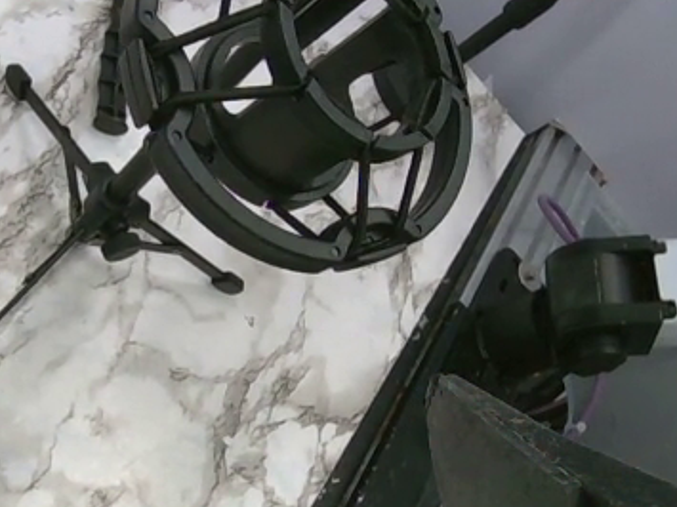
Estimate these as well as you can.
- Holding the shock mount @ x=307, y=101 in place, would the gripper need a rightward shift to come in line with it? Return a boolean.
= True
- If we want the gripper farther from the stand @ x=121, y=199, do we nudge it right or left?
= right
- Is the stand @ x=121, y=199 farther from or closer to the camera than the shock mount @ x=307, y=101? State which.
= farther
